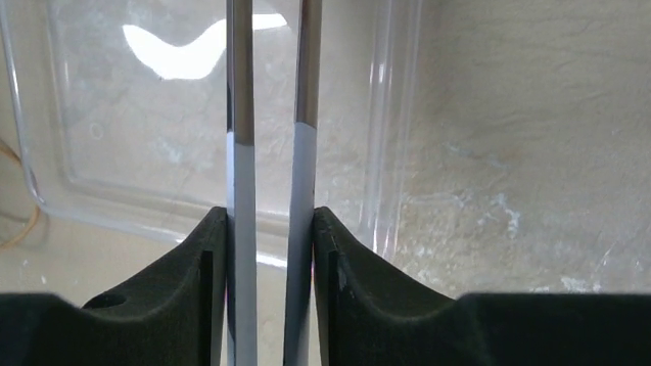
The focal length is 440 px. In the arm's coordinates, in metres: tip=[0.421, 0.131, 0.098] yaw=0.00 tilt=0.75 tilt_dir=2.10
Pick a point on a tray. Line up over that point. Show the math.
Tray: pixel (110, 151)
Where the gripper would land: (343, 160)
Offset right in the picture ≈ -0.154 m
Offset up in the picture ≈ -0.009 m, after correcting for the viewing angle (in raw pixels, the point is above the landing spot)
Picture right, in the arm's axes = (cos(yaw), sin(yaw)) = (cos(0.00), sin(0.00)) = (1.000, 0.000)
Picture up, in the arm's axes = (-sin(yaw), cos(yaw)) = (0.000, 1.000)
Move = offset right · picture right + offset up · picture up = -0.154 · (1.000, 0.000) + (-0.009) · (0.000, 1.000) = (-0.154, -0.009) m
Target = tip + move = (0.421, 0.131) + (-0.154, -0.009) = (0.267, 0.122) m
Distance to move = √((-0.154)² + (-0.009)²) = 0.154 m
Lined up to begin with (within 0.02 m)? 0.154 ≥ 0.02, so no
